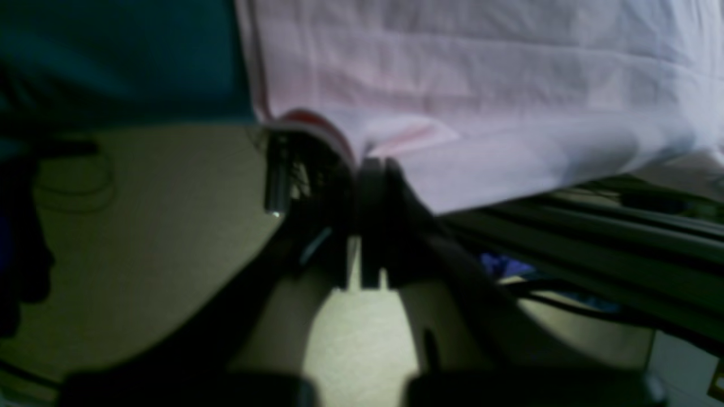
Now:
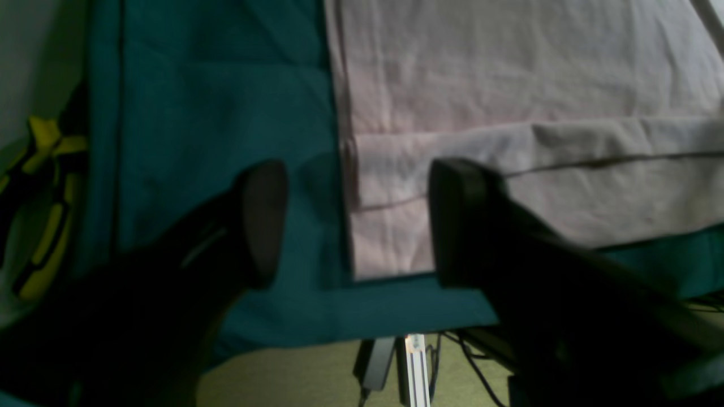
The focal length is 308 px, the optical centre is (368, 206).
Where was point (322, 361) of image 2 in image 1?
[239, 248]
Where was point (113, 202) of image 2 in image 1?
out of view
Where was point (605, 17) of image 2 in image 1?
out of view
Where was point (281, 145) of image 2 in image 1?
out of view
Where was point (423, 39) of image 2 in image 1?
out of view
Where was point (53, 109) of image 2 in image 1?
out of view
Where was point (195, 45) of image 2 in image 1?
out of view
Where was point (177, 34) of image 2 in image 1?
out of view
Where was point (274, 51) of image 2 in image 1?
out of view
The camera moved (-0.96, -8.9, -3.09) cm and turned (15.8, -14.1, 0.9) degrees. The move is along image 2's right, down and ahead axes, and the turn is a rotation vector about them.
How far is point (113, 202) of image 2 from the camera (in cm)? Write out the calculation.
Same point in image 1: out of view, so can't triangulate
Depth ≈ 16.5 cm
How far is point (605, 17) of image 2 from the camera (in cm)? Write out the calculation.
Same point in image 1: out of view, so can't triangulate
Depth ≈ 24.8 cm
